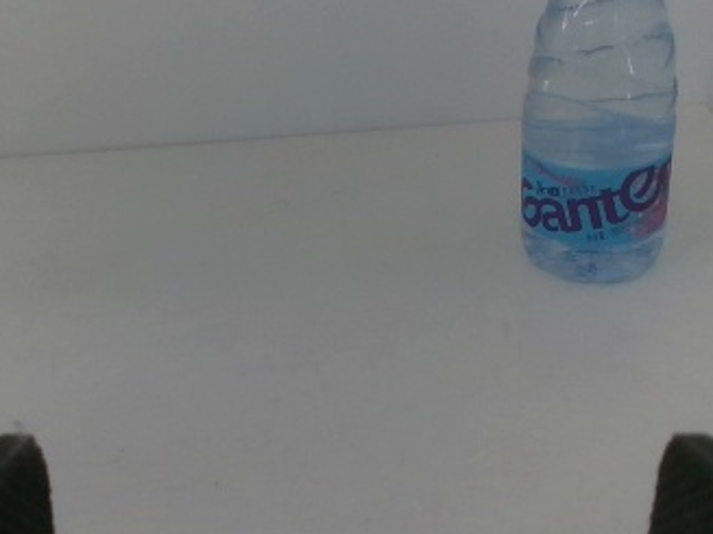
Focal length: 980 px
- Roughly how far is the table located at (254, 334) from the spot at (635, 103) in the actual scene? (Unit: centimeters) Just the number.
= 19.2
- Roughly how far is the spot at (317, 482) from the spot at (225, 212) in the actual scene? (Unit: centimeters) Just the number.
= 22.4
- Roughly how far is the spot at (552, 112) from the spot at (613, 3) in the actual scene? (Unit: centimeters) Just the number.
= 5.1
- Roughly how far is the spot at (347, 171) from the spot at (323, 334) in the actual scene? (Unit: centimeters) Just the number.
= 16.5
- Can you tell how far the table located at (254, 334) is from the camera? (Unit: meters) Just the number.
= 0.448
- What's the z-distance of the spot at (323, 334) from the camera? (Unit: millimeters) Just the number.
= 445
